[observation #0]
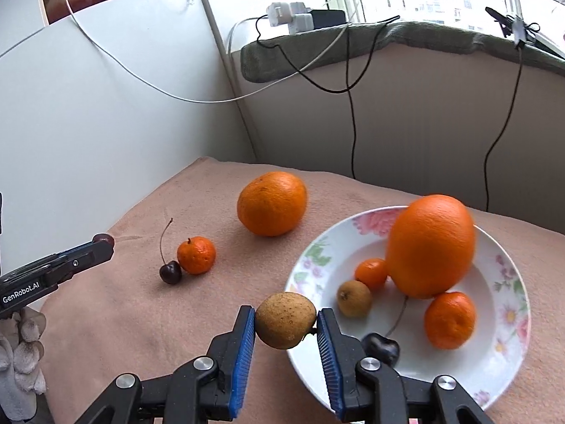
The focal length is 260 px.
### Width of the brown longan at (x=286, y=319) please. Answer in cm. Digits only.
2.9

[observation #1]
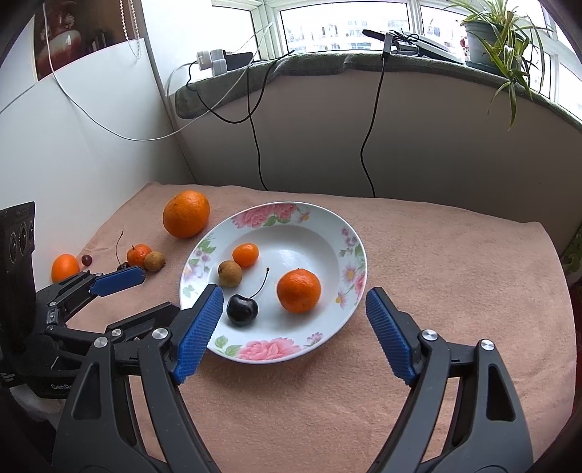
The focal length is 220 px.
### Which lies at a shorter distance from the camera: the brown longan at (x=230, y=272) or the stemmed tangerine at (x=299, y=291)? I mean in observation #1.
stemmed tangerine

